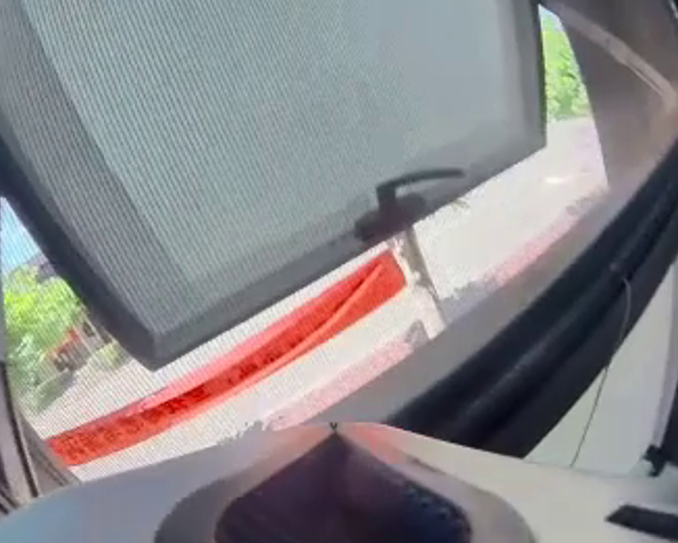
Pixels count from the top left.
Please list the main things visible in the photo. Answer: Window pane, handle, mesh, red banner, greenery, pavement
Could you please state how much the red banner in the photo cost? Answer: The cost of the red banner cannot be determined from the photo.
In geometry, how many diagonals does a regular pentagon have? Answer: Five diagonals
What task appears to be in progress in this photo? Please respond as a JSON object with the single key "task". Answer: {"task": "possibly opening or closing a window"}
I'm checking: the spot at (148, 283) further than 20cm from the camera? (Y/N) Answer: Y.
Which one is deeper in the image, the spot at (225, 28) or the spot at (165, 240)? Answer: The spot at (165, 240).
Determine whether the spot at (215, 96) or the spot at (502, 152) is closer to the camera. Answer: The spot at (215, 96).
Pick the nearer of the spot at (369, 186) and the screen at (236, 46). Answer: The screen at (236, 46).
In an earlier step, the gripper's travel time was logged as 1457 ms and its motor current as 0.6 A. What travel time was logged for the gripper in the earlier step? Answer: The logged travel time of the gripper was 1457 ms.
